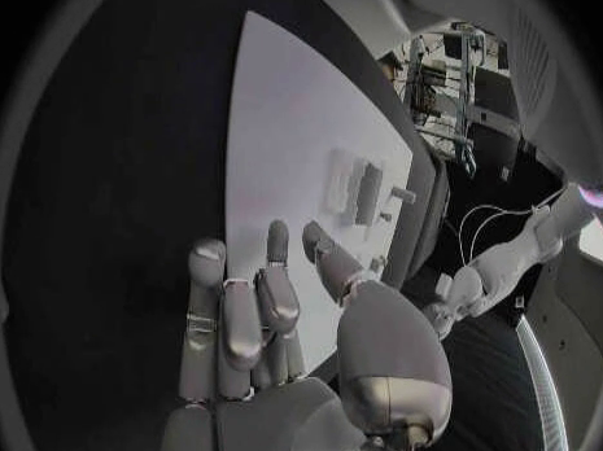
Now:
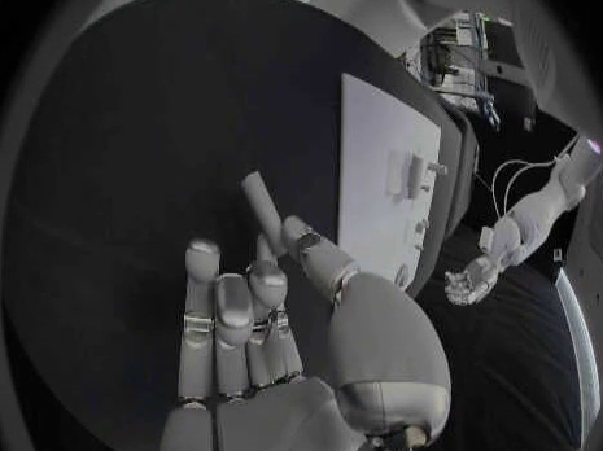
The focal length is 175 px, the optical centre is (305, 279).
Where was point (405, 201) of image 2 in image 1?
[355, 227]
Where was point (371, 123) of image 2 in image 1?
[303, 99]
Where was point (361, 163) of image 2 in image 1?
[276, 153]
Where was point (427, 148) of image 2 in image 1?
[394, 170]
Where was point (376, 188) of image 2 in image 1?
[306, 197]
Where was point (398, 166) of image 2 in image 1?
[347, 175]
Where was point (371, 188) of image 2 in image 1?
[295, 195]
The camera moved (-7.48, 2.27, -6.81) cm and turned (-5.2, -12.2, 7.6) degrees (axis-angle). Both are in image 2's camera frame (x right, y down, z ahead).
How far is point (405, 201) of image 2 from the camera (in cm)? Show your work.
Match in image 1: (355, 227)
Lens distortion: too large to triangulate
Depth by eye ≈ 28.3 cm
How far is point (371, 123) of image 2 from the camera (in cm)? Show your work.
Match in image 1: (303, 99)
Lens distortion: too large to triangulate
Depth by eye ≈ 17.1 cm
